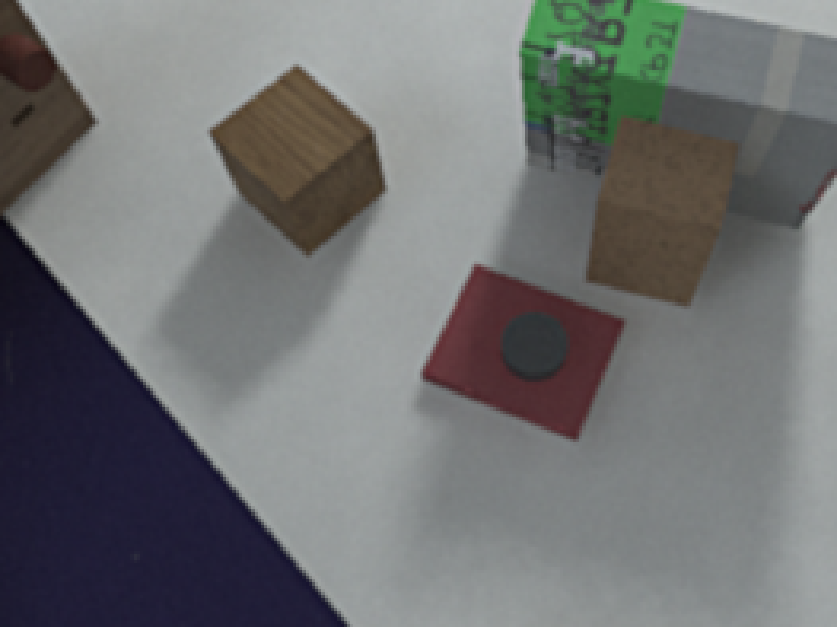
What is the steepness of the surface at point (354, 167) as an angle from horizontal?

~89°

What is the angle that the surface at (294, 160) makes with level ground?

~0°

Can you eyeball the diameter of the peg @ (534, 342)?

~0.025 metres

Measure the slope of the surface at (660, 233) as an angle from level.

~90°

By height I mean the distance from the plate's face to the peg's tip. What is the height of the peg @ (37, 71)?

~0.013 metres

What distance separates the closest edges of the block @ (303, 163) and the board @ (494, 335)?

~0.052 metres

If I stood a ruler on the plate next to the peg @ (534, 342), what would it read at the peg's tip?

~0.008 metres

